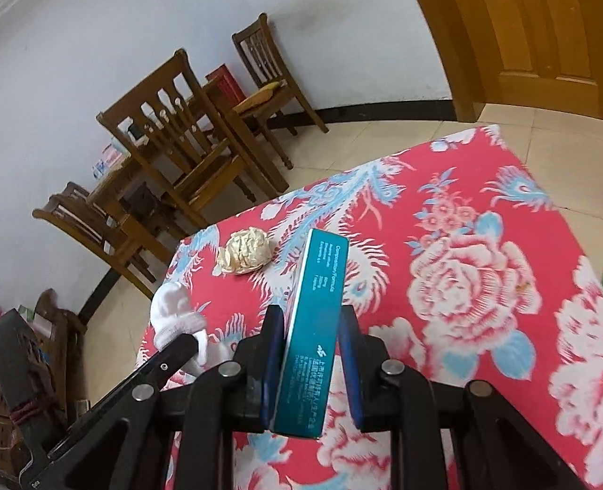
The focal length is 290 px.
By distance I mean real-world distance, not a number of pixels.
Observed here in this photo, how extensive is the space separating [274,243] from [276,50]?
5.284ft

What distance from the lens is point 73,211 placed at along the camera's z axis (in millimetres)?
1350

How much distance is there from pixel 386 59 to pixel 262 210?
1.29 metres

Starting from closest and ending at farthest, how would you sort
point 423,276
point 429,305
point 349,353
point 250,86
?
point 349,353 < point 429,305 < point 423,276 < point 250,86

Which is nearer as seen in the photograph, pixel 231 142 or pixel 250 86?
pixel 231 142

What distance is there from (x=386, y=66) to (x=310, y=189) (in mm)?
1271

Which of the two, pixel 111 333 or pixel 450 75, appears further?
pixel 111 333

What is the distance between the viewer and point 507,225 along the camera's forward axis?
0.727ft

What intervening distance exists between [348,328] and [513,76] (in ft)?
5.14

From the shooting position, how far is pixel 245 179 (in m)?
1.87

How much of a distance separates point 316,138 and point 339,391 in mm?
1881

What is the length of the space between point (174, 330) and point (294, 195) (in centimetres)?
28.9

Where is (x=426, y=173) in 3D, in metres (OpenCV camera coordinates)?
(0.152, -0.087, 0.324)

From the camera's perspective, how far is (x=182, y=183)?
108.8 cm

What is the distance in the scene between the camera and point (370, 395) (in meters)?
0.07

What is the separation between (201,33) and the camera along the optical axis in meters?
1.81

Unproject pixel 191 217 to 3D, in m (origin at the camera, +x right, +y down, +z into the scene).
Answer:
(-0.464, -0.112, 1.158)

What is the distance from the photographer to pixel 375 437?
0.17 meters

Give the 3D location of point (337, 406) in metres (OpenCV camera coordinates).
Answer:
(0.028, 0.129, 0.205)

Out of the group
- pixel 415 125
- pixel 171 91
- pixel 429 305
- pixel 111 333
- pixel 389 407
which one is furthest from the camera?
pixel 111 333

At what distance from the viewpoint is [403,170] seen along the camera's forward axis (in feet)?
1.14

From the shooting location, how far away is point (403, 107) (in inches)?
55.67

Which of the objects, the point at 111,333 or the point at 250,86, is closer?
the point at 111,333
